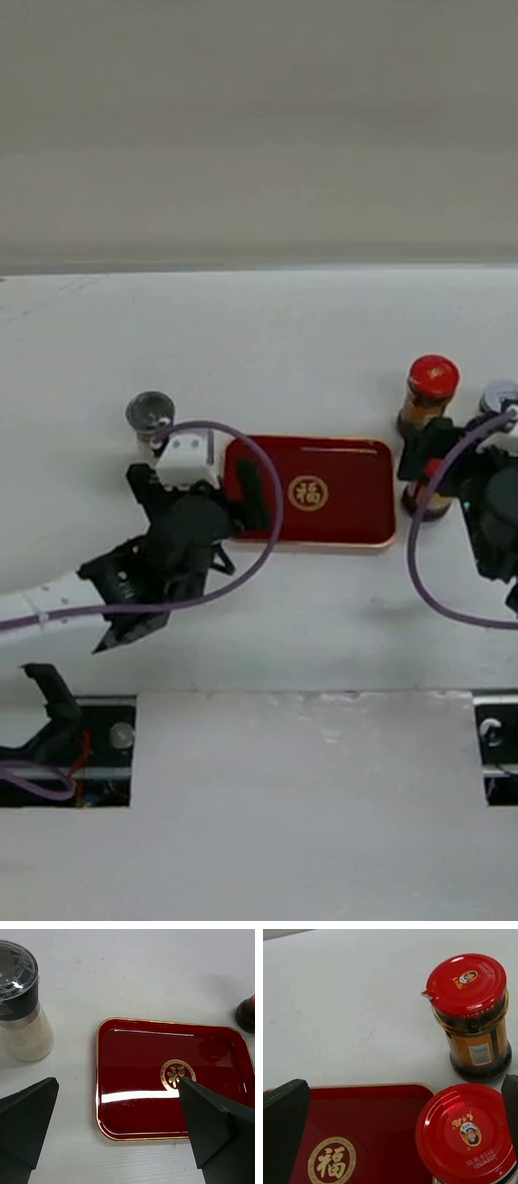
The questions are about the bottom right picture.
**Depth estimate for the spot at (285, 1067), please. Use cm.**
Approximately 47 centimetres

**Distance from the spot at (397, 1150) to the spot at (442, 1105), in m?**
Approximately 0.15 metres

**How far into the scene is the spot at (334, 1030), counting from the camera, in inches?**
Approximately 19 inches

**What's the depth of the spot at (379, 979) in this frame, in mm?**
Approximately 501 millimetres

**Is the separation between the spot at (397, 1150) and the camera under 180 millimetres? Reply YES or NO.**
NO

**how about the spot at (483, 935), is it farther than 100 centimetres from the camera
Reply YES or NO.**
NO

